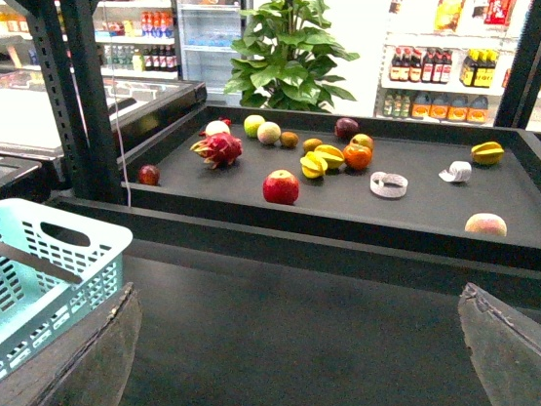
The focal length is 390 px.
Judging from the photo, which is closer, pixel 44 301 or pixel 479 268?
pixel 44 301

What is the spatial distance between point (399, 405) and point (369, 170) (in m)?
0.766

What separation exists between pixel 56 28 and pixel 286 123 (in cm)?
92.3

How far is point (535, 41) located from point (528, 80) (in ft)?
0.464

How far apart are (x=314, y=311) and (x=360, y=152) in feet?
2.068

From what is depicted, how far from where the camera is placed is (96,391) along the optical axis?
0.076 m

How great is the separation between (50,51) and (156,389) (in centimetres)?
64.8

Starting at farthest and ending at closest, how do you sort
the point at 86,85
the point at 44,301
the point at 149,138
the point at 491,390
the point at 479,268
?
the point at 149,138, the point at 86,85, the point at 479,268, the point at 44,301, the point at 491,390

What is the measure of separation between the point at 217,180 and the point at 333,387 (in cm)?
70.1

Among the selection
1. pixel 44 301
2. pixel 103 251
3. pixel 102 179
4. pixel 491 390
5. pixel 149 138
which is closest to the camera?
pixel 491 390

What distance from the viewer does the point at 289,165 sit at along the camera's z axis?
1220 millimetres

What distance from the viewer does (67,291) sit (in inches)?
19.01

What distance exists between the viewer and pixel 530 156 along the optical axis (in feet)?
3.864

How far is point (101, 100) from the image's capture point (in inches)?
33.08

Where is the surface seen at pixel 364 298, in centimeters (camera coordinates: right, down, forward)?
(17.3, 17.6, 72.1)

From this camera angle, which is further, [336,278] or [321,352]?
[336,278]

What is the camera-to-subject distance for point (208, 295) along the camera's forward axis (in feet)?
2.390

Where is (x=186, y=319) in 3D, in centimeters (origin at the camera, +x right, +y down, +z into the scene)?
(-14.8, 20.5, 67.6)

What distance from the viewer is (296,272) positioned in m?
0.784

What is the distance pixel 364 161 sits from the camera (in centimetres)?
118.5

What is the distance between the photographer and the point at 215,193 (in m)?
1.060

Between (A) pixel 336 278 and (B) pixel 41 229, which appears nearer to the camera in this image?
(B) pixel 41 229

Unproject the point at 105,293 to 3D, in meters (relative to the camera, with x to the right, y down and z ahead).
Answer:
(-0.247, 0.135, 0.572)
